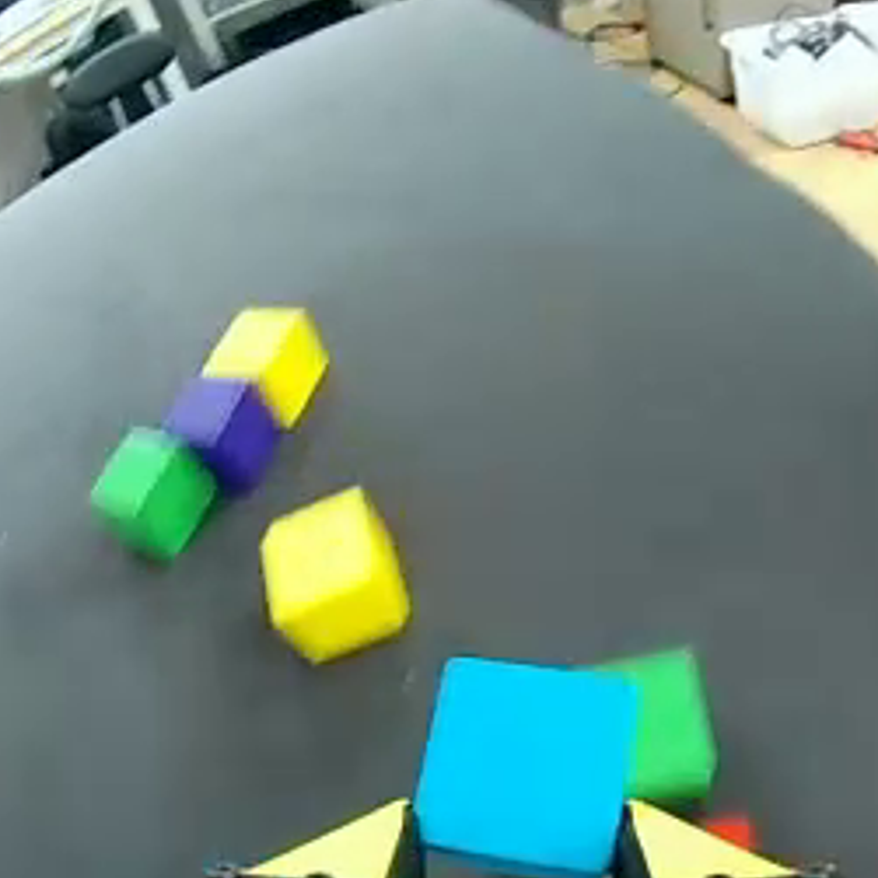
Input: In Hebrew reading order, which of the green cube located at (152, 491) or the free blue cube located at (526, 760) would be read last?
Output: The green cube.
Input: From the camera's view, to catch the yellow cube located at (337, 603) before it topples sideways into the free blue cube located at (526, 760), put the support on its left or right side?
Output: Right.
Input: From the camera's view, which side of the yellow cube located at (337, 603) should I push, right or left, to slide it away from the green cube located at (152, 491)?
Output: Left.
Input: If the camera were level and pointing due south, would the purple cube located at (222, 414) be toward the east or west?
Output: East.
